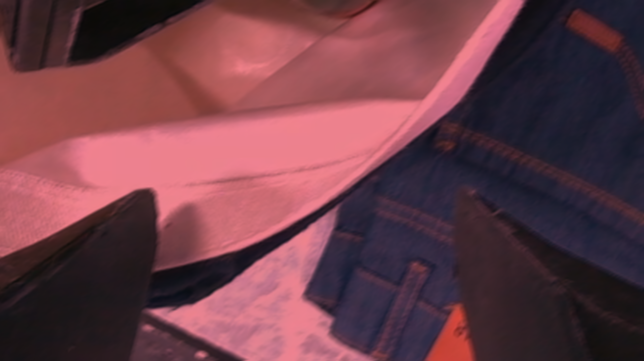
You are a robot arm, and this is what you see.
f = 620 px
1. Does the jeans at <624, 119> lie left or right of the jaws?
Confirmed: right.
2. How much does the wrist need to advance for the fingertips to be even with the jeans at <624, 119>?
Around 0.125m forward.
